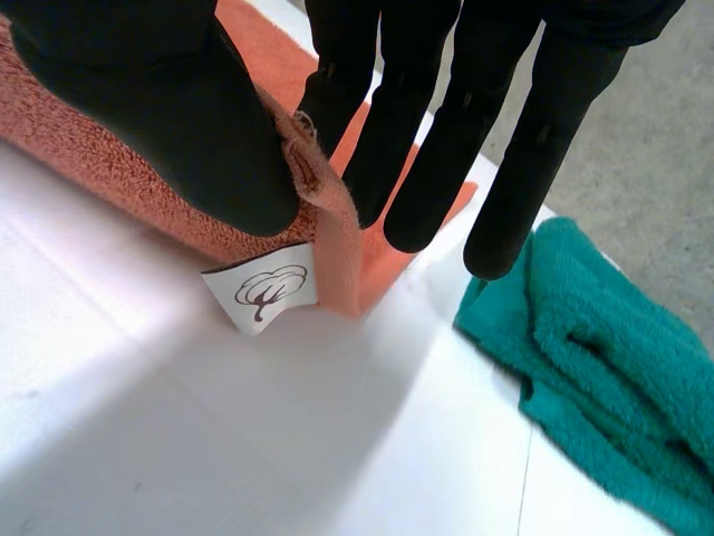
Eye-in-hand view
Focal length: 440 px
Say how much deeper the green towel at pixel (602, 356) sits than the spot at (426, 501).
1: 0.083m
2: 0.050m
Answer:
2
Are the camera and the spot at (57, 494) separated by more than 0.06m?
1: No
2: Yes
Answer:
2
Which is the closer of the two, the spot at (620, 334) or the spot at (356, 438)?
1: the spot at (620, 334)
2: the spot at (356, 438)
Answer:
2
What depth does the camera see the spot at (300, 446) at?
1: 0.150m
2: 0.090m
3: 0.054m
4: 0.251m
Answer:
1
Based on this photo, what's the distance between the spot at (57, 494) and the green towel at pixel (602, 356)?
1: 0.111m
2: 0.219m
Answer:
2
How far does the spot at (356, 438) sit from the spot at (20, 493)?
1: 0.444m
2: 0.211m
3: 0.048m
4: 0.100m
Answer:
4
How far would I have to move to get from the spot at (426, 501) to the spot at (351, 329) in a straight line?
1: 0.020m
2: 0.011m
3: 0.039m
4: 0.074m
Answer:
4
